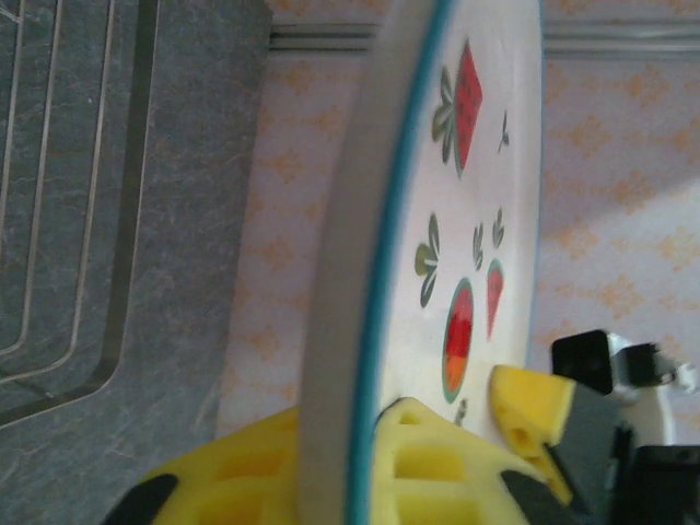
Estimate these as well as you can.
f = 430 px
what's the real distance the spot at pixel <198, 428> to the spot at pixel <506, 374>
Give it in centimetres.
49.8 centimeters
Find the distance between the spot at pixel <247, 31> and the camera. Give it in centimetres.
56.8 centimeters
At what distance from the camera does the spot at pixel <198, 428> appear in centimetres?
58.0 centimeters
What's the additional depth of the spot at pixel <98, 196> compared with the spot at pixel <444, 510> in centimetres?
30.6 centimeters
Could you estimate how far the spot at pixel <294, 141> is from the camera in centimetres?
68.4 centimeters
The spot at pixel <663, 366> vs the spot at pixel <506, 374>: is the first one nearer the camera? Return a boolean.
false
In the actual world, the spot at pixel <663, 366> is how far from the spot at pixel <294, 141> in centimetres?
57.1 centimeters
